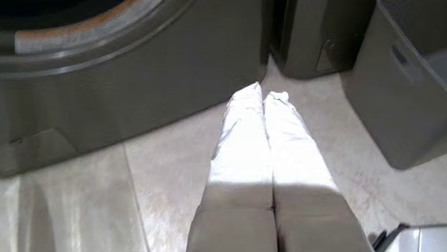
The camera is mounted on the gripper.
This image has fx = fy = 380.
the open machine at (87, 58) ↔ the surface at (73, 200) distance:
13.3 inches
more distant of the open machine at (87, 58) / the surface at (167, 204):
The surface at (167, 204)
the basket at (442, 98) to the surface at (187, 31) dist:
16.3 inches
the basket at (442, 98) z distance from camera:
22.3 inches
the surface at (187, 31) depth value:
24.8 inches
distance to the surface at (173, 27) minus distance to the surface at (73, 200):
-7.0 inches
